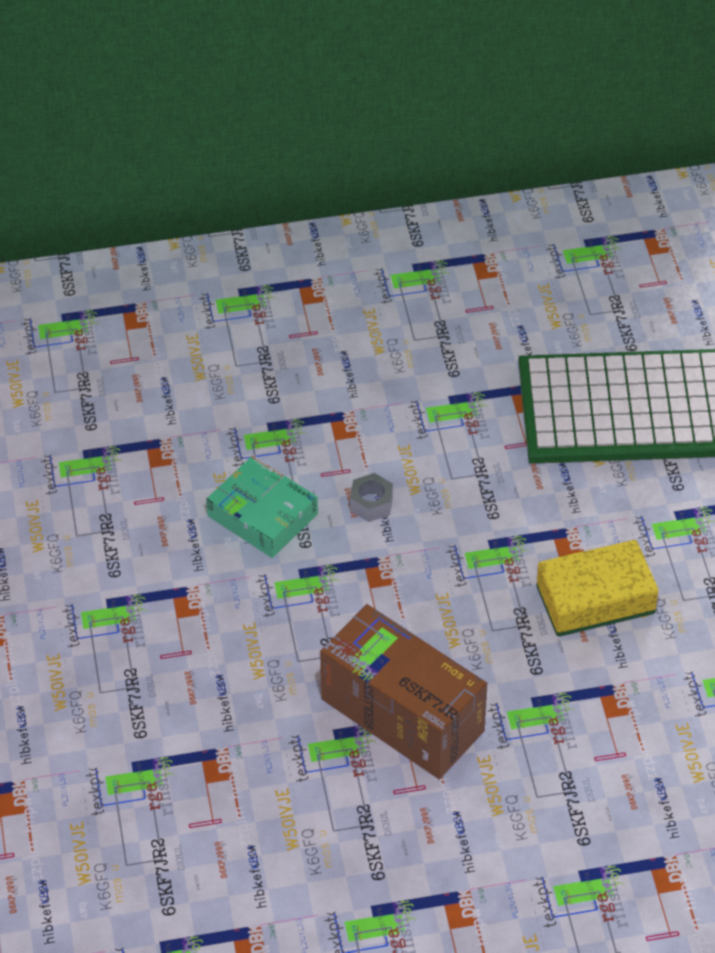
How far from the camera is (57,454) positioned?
8.285 ft

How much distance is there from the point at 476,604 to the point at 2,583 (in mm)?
442

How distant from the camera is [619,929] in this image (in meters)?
2.200

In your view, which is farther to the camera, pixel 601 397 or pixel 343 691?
pixel 601 397

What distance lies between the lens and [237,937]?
2198mm

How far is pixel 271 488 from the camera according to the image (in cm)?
246.2

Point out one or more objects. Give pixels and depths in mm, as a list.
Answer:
- sponge (597,587): 2376 mm

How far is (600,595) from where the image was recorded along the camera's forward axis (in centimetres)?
237.1

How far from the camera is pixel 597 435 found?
2514 millimetres

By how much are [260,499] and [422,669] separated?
0.277 meters

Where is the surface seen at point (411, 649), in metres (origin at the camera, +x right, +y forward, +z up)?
(0.048, 2.285, -0.151)

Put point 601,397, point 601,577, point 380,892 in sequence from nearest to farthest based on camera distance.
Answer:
point 380,892, point 601,577, point 601,397

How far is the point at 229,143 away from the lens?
2.653 m

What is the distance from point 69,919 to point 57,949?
29mm

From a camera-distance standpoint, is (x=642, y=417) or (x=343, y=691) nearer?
(x=343, y=691)

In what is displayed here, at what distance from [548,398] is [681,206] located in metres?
0.317

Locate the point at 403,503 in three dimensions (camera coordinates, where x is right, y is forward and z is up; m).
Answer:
(0.044, 2.485, -0.026)

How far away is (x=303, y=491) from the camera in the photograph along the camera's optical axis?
2.458 meters
